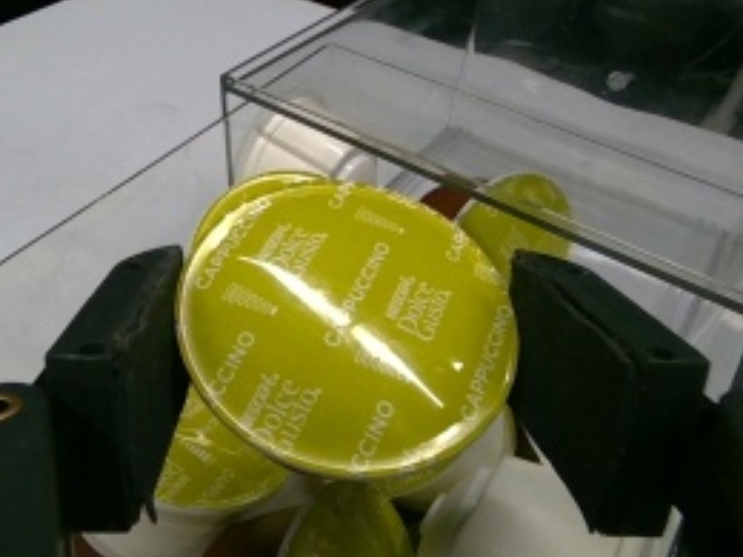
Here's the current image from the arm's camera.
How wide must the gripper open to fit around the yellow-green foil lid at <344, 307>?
1.8 inches
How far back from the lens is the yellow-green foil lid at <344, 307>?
3.4 inches
